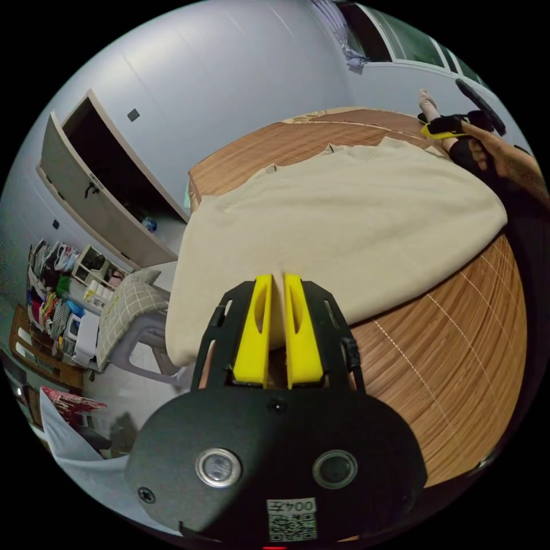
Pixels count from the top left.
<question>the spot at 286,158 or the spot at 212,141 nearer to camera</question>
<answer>The spot at 286,158.</answer>
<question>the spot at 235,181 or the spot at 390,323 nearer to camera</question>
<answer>The spot at 390,323.</answer>
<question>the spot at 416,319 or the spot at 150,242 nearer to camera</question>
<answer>The spot at 416,319.</answer>
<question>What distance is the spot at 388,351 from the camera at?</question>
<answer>147 mm.</answer>
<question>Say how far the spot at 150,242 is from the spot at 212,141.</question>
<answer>1390 mm.</answer>
